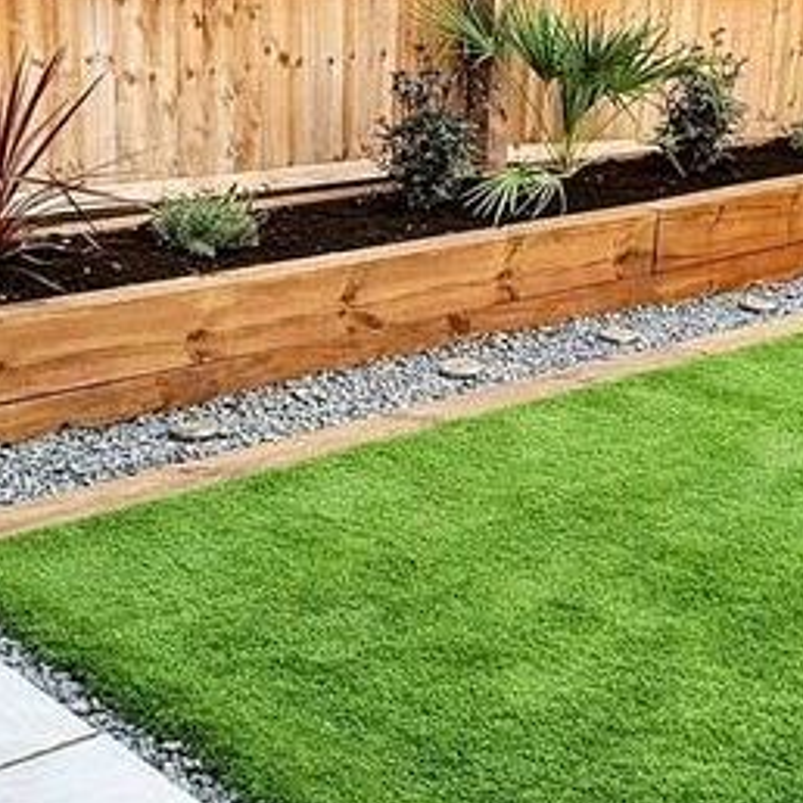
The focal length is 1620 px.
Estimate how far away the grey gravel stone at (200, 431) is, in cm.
431.6
